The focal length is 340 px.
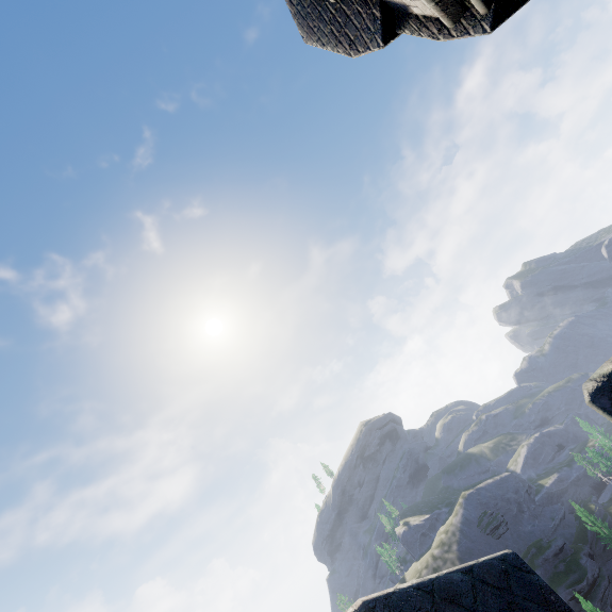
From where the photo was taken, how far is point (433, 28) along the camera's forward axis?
3922mm

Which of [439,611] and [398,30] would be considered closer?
[439,611]

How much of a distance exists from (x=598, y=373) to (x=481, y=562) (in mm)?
1991

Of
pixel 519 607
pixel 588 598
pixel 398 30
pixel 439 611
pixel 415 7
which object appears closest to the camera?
pixel 439 611

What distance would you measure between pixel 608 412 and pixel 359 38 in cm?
536

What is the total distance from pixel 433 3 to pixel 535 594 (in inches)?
199

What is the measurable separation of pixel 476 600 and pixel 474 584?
0.08 metres

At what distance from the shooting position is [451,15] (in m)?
3.55

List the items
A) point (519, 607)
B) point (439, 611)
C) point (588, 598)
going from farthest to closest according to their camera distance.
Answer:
point (588, 598), point (519, 607), point (439, 611)

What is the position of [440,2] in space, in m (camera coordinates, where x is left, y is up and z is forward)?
(-1.37, 3.12, 3.35)

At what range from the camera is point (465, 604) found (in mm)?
2073

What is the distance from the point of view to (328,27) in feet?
15.8

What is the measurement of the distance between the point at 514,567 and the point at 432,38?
529 cm

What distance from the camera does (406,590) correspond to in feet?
6.65

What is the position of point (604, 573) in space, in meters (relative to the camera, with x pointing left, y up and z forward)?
(-63.23, -56.25, 74.89)

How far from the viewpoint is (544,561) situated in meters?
78.8

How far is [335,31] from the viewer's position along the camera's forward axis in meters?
4.77

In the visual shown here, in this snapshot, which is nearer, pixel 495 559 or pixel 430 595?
pixel 430 595

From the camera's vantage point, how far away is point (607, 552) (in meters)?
81.0

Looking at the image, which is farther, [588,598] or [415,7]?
[588,598]

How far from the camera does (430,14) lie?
3.80 metres

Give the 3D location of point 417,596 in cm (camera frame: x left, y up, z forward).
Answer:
(-64, -164, 202)

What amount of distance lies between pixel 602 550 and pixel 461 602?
384 ft
